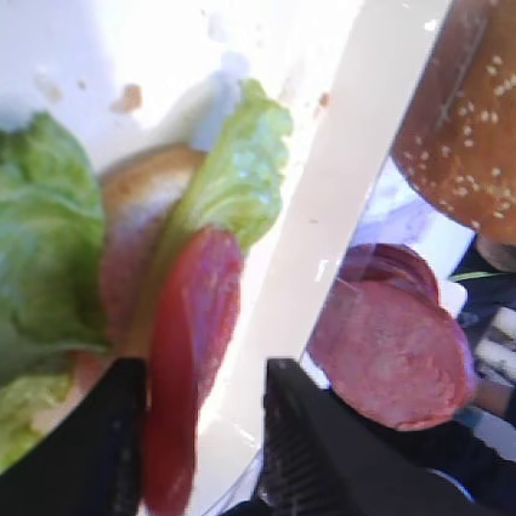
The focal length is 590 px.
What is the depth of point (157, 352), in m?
0.11
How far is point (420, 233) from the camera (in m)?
0.40
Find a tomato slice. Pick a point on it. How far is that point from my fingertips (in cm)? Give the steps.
Where the fingertips would meet: at (208, 400), depth ≈ 12.1 cm
Tomato slice: at (187, 366), depth ≈ 11.1 cm
Forward = object depth - fingertip depth = 11.1 - 12.1 = -1.0 cm
Right of the fingertips ≈ -0.4 cm
Down from the fingertips ≈ -0.9 cm
Distance = √(forward² + right² + down²) = √((-1.0)² + (-0.4)² + (-0.9)²) = 1.4 cm
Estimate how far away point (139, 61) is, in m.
0.12
